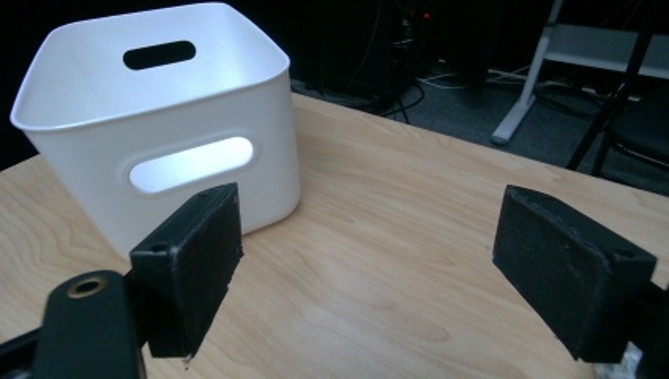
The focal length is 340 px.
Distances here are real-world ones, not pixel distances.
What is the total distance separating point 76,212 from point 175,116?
23.2cm

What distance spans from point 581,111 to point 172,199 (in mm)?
1908

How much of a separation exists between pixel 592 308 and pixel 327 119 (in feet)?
1.426

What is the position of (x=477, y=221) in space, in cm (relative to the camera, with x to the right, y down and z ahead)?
(13.6, 3.0, 32.2)

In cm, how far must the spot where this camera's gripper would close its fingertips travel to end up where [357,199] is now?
24.1

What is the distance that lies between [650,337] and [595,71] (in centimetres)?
211.6

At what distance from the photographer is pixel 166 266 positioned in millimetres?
63

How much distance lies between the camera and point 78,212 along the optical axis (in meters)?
0.358

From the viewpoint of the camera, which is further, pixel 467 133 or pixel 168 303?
pixel 467 133

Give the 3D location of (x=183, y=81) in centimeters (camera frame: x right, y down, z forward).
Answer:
(-19.3, -14.1, 44.0)

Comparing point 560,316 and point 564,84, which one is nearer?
point 560,316

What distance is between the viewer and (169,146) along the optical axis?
0.746 feet

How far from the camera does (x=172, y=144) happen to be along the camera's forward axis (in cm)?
22.7

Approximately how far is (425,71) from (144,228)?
2.021 m

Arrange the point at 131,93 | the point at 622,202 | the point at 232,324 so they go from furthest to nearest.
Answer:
the point at 131,93
the point at 622,202
the point at 232,324

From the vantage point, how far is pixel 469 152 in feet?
1.332

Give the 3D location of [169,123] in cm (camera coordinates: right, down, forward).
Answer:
(-10.4, -4.2, 21.8)

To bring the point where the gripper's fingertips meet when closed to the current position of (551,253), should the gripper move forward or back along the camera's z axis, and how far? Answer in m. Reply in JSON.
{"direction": "back", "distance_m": 0.036}

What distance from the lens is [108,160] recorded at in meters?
0.217

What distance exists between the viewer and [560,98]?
5.571ft

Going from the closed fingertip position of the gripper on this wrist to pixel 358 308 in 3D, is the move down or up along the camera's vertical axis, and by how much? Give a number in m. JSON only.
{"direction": "down", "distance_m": 0.082}

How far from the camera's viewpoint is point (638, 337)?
63 mm

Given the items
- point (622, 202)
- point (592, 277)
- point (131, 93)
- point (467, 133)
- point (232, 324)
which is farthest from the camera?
point (467, 133)

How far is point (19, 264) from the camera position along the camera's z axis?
1.010 feet

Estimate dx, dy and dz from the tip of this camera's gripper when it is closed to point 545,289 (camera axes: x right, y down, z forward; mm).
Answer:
(40, 15, -34)

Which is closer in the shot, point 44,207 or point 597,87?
point 44,207

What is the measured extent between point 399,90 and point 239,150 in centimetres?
145.8
